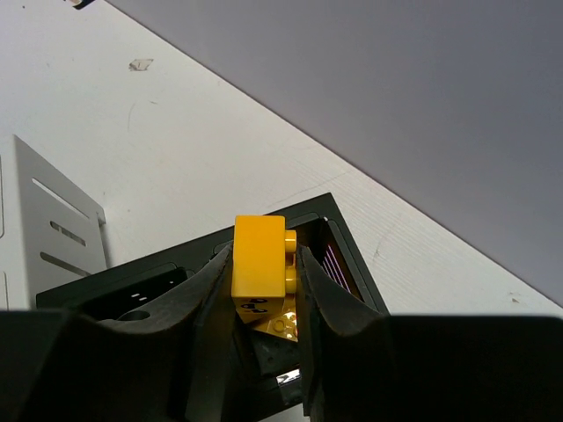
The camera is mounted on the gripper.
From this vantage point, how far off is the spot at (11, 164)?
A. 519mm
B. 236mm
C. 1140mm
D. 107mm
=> B.
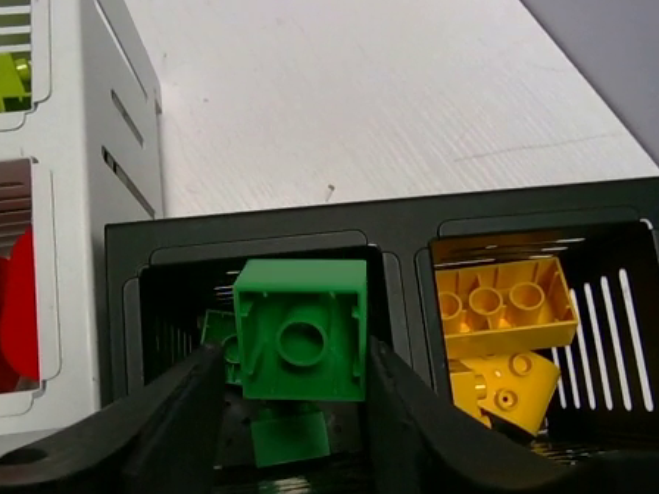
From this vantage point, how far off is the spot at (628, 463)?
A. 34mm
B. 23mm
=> A.
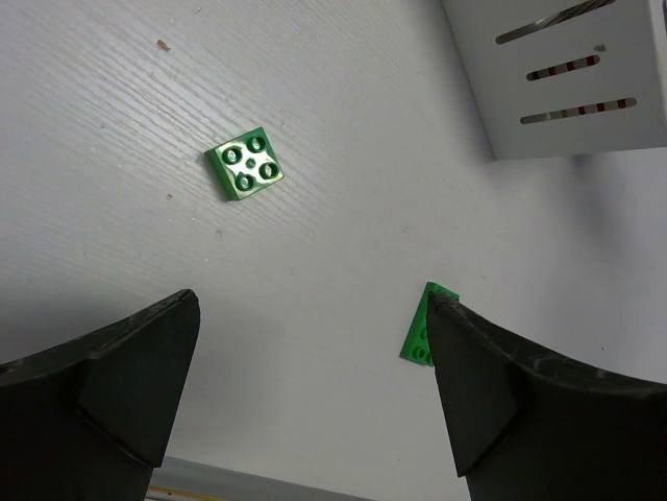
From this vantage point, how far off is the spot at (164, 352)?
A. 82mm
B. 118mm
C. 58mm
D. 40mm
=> B.
